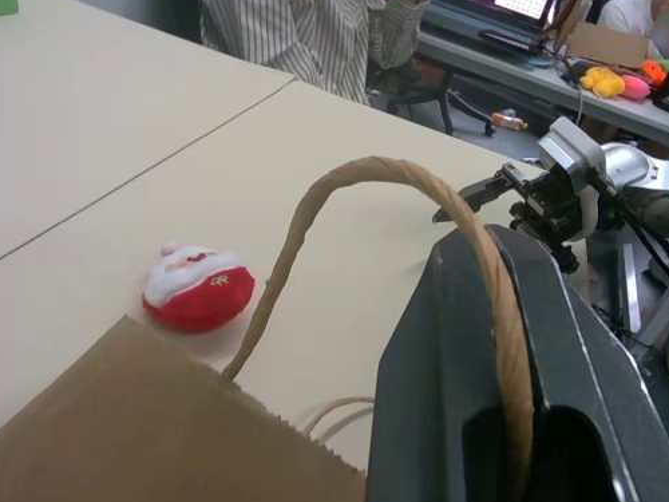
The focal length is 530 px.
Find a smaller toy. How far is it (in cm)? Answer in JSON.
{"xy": [200, 288], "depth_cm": 31.4}
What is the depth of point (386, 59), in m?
1.226
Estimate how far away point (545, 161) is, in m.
0.423
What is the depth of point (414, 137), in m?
0.685
